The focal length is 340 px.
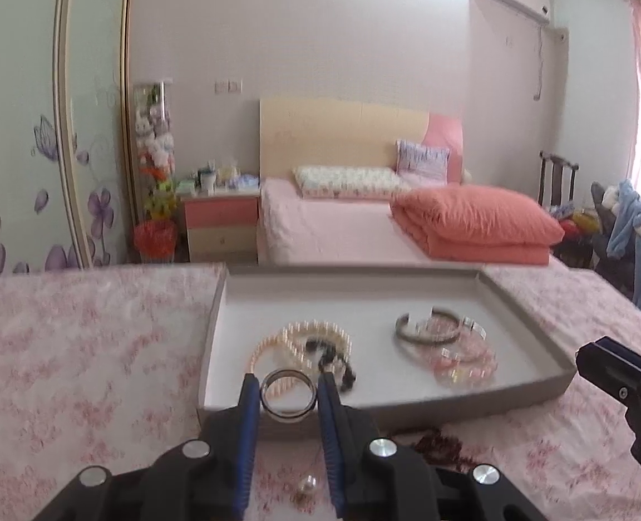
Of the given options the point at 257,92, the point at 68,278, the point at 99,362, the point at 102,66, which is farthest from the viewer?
the point at 257,92

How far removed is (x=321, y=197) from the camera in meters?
1.877

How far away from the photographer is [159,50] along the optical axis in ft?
5.739

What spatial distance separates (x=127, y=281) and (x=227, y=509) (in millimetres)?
409

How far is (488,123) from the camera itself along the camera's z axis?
95.98 inches

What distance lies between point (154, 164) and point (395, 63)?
5.798ft

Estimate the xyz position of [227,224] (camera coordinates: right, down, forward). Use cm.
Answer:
(-55.0, -22.1, 198.2)

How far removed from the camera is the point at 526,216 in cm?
128.6

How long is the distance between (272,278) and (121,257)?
187.6 centimetres

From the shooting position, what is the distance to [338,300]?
14.93 inches

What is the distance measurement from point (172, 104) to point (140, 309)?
207.1 centimetres

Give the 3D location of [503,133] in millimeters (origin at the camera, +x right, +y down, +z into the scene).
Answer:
(1576, -1124, 2496)

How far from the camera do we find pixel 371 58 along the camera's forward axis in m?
2.081

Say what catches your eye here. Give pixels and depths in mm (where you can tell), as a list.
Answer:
- black bead bracelet [334,363]
- dark red bead necklace [443,447]
- nightstand [221,222]: 1969 mm
- silver ring [287,395]
- metal cuff [427,324]: 332 mm
- white pearl earring [307,485]: 178 mm

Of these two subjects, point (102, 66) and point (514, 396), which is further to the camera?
point (102, 66)

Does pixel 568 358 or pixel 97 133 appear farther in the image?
pixel 97 133

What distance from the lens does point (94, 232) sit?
1482 millimetres

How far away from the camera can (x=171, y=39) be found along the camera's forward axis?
5.705 feet
